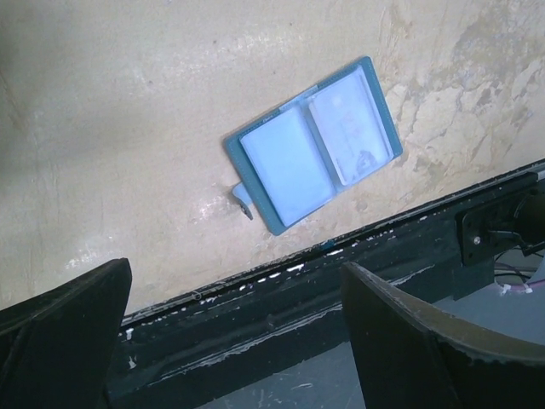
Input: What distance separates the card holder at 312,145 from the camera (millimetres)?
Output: Somewhere near 335 mm.
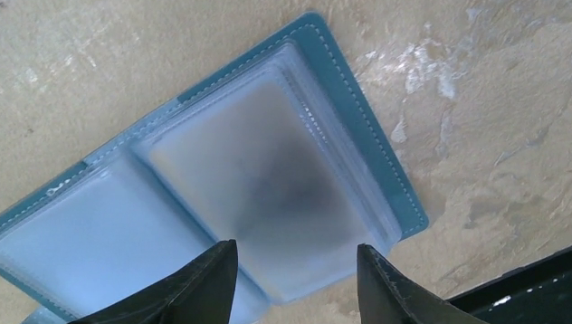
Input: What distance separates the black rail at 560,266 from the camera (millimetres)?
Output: Somewhere near 191 mm.
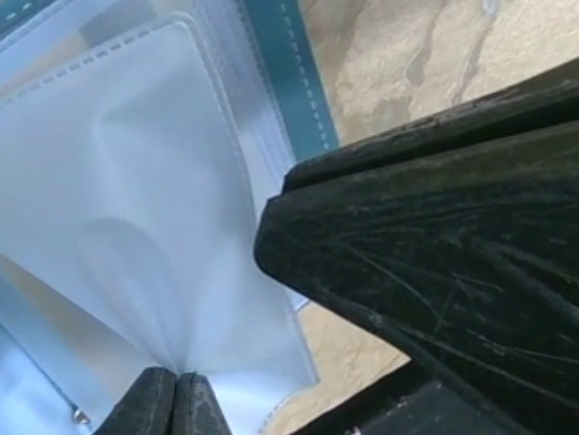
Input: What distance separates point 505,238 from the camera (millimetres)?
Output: Somewhere near 101 mm.
